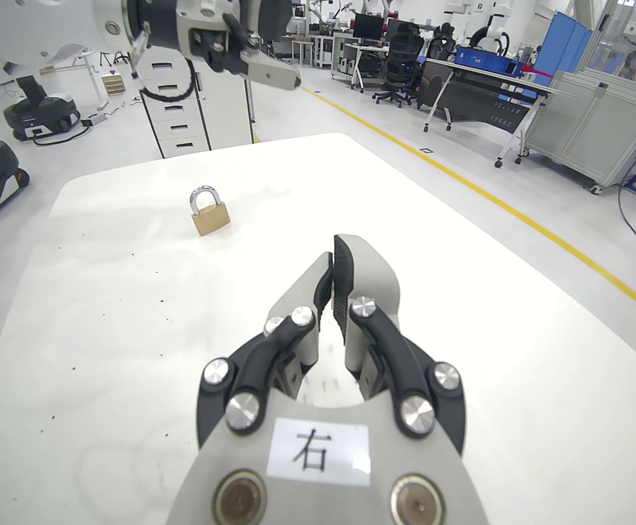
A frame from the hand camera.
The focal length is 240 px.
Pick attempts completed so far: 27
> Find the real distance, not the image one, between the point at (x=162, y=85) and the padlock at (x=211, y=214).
1.966 m
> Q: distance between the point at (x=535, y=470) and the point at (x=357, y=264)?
0.212 m
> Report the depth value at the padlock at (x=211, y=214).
0.316 m
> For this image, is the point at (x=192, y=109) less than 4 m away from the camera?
yes
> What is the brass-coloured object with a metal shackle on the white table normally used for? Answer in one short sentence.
It is used to lock things such as gates, lockers or boxes.
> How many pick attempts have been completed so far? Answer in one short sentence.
27 pick attempts have been completed so far.
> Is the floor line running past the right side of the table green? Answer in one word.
No
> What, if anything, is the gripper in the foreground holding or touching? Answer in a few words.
Nothing, it is empty.
